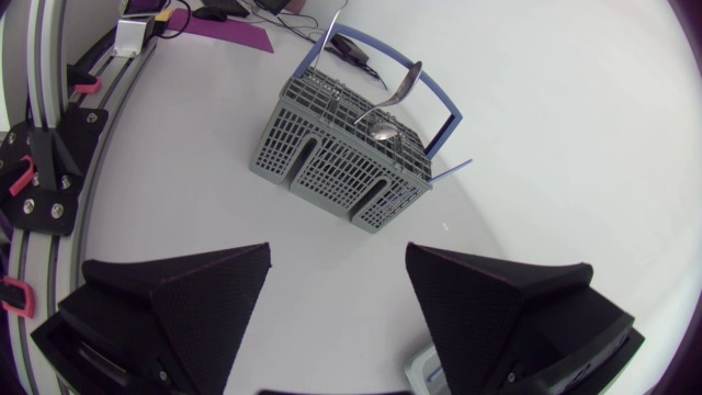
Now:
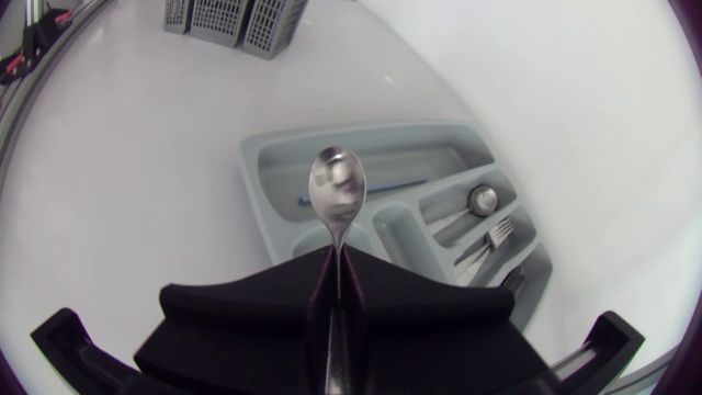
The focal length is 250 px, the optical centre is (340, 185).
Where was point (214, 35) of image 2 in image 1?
[322, 200]
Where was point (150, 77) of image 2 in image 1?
[277, 274]
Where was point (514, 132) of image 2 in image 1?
[527, 256]
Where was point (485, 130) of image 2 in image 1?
[502, 252]
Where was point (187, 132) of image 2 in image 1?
[349, 351]
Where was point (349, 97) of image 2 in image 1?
hidden
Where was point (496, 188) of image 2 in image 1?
hidden
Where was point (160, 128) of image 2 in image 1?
[325, 352]
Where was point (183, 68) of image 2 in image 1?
[308, 258]
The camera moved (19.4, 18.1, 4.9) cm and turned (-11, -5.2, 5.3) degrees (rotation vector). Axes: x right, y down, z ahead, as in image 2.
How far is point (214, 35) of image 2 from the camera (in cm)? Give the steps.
Match in image 1: (322, 200)
Lens distortion: too large to triangulate
Estimated depth ≈ 29.0 cm
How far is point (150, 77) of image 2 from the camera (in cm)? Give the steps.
Match in image 1: (277, 274)
Lens distortion: too large to triangulate
Estimated depth ≈ 21.7 cm
